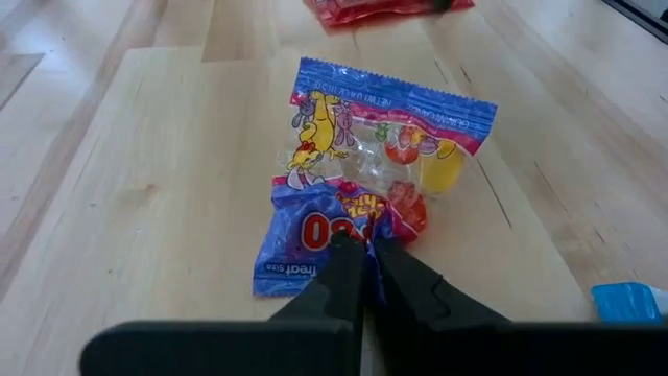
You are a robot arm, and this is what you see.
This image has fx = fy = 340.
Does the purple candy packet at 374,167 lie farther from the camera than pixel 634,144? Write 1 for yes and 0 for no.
0
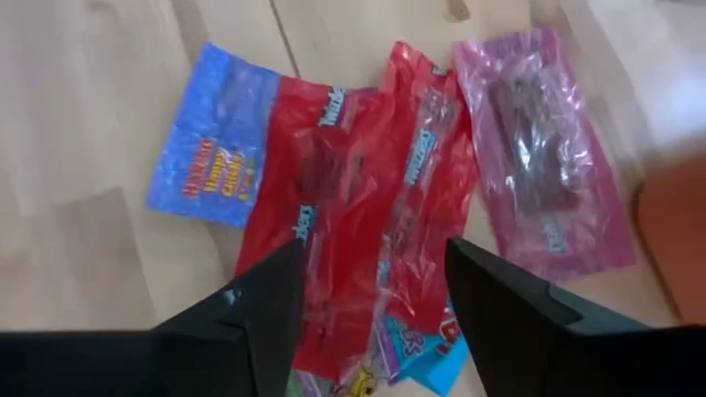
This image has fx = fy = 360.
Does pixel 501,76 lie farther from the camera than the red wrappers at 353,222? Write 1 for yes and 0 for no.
1
